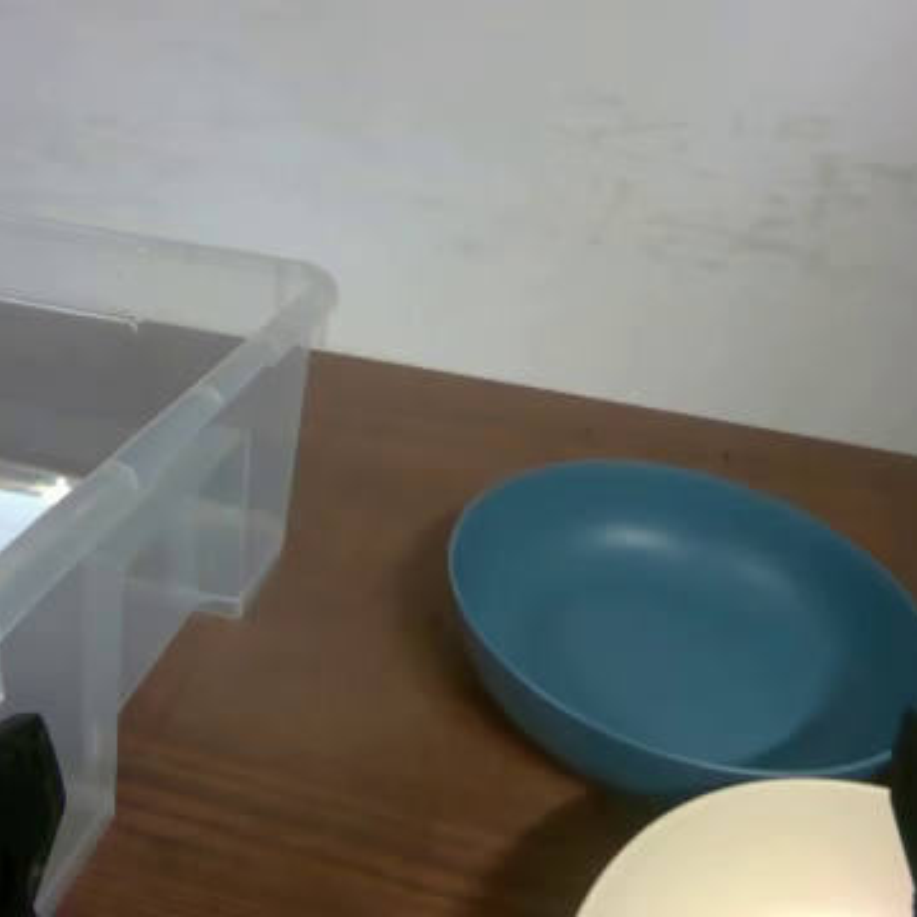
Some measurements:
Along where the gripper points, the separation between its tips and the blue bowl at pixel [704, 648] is 0.24 m.
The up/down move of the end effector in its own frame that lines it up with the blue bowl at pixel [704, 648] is 0.17 m down.
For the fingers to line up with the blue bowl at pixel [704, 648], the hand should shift 0.11 m right.
